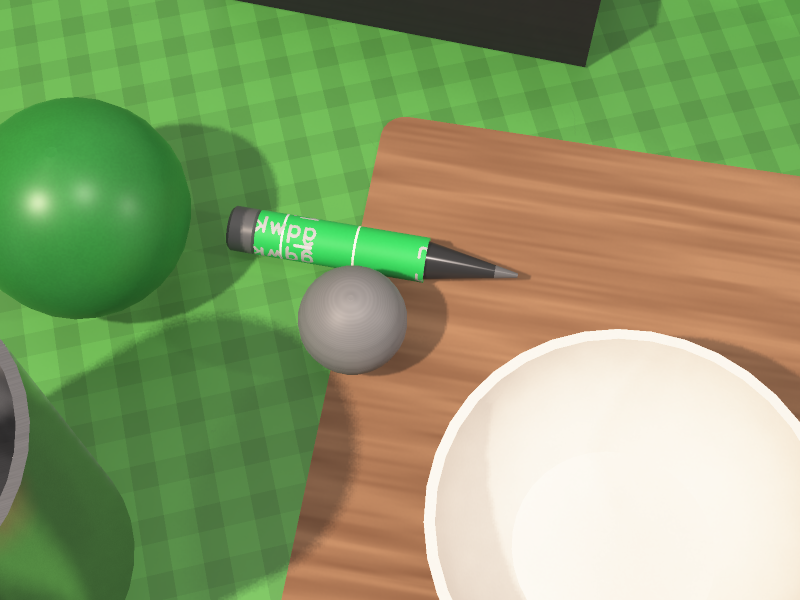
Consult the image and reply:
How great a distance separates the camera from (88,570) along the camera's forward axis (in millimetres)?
318

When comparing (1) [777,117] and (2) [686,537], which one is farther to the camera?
(1) [777,117]

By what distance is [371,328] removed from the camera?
36.1cm

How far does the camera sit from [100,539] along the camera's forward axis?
32.3 centimetres

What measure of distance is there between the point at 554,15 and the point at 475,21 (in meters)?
0.03

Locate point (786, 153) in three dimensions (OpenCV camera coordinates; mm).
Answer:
(132, -50, 420)

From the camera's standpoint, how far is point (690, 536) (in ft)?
1.19

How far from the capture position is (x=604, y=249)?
15.93 inches

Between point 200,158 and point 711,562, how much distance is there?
0.21m

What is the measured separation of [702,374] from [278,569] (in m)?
0.14

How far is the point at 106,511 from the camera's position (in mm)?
331

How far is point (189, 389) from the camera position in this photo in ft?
1.26

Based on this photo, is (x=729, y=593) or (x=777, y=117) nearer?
(x=729, y=593)

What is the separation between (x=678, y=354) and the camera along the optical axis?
1.158 ft

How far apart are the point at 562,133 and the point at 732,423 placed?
12.1 cm

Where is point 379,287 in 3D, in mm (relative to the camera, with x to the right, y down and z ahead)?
(-6, -4, 366)

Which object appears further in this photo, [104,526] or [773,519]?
[773,519]

